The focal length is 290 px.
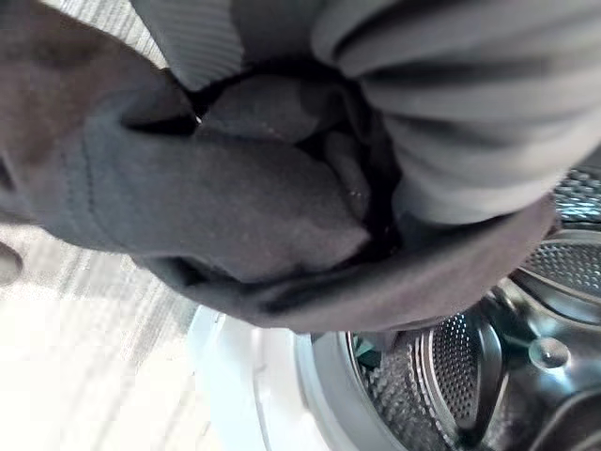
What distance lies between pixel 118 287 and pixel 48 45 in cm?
56.2

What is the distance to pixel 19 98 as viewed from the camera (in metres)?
0.071

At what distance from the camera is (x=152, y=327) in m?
0.564

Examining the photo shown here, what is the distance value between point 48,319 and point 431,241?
659 millimetres

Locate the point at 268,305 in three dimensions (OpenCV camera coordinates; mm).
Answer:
(-10, 16, 77)

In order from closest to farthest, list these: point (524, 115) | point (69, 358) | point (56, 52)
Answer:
point (524, 115)
point (56, 52)
point (69, 358)

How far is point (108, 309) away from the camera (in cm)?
53.6

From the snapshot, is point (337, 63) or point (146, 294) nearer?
point (337, 63)

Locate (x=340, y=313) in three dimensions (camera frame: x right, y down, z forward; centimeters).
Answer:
(0.9, 1.8, 7.6)

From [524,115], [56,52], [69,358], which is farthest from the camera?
[69,358]

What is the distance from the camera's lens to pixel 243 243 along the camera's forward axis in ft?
0.225

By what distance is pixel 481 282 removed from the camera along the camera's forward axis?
7.8 cm

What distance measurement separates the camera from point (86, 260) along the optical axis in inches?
20.23

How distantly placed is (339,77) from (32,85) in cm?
7.5

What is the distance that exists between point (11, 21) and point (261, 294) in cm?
9.1

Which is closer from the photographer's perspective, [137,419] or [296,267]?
[296,267]

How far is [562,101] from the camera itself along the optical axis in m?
0.044

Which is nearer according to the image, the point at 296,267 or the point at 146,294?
the point at 296,267

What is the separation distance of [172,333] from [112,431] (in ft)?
0.697

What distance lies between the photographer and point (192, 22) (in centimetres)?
6.0

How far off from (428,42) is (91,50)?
7.7 cm

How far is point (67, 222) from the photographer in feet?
0.233

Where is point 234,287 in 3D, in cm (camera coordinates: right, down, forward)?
(-2.0, 1.2, 8.0)
